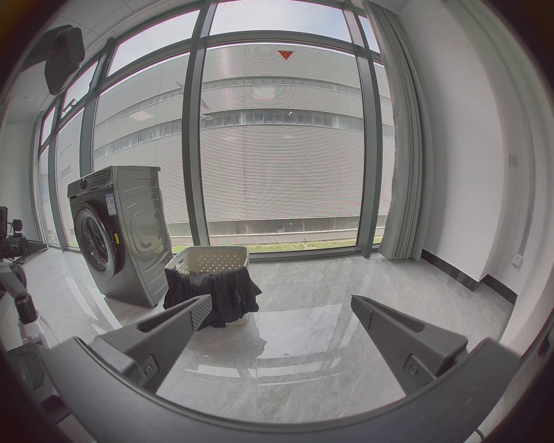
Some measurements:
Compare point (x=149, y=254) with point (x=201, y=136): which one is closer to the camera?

point (x=149, y=254)

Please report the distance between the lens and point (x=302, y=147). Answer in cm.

111.4 centimeters

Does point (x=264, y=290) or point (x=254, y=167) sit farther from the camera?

point (x=254, y=167)

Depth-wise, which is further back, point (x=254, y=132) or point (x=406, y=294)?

point (x=254, y=132)

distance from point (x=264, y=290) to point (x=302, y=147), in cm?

109.9 centimeters

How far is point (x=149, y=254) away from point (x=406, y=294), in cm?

166.2 centimeters

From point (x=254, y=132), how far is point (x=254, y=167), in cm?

27.9 centimeters

